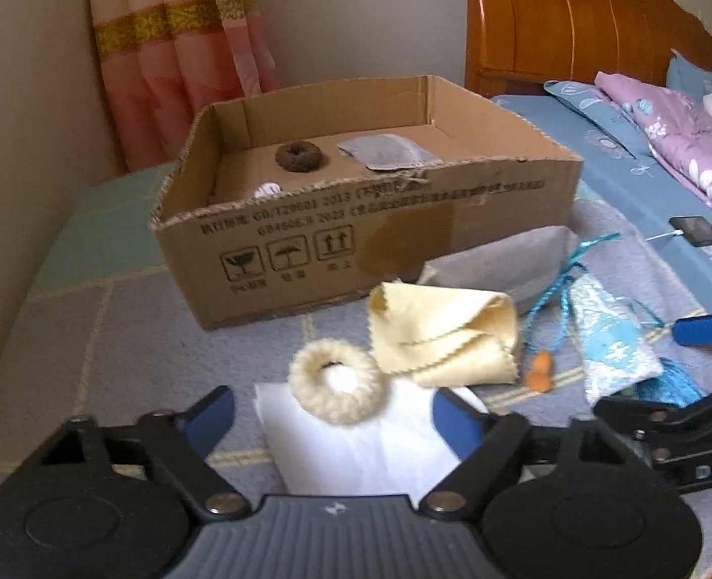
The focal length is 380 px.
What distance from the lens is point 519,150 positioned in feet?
0.858

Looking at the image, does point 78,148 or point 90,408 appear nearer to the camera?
point 90,408

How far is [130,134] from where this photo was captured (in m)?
0.554

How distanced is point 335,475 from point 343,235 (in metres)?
0.116

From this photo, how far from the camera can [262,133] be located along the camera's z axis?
371mm

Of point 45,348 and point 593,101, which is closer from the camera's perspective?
point 45,348

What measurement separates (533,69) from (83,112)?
3.775ft

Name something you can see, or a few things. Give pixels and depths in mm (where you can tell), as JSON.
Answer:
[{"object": "white cloth", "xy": [365, 453], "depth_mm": 153}, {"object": "box", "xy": [365, 236], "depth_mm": 195}, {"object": "cream ring", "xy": [336, 384]}]

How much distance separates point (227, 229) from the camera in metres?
0.170

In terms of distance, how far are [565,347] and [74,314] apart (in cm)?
33.7

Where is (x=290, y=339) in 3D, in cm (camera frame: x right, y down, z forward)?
(-3.7, 2.8, 20.8)

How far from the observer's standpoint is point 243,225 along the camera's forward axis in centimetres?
17.1

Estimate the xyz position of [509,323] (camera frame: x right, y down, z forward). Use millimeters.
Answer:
(75, 16, 173)

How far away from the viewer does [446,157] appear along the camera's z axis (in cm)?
33.5

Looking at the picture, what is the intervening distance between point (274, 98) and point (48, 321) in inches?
11.91

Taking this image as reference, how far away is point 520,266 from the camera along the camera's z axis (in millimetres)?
183

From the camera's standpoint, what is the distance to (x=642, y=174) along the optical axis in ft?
2.066

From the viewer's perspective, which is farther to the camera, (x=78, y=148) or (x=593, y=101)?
(x=593, y=101)
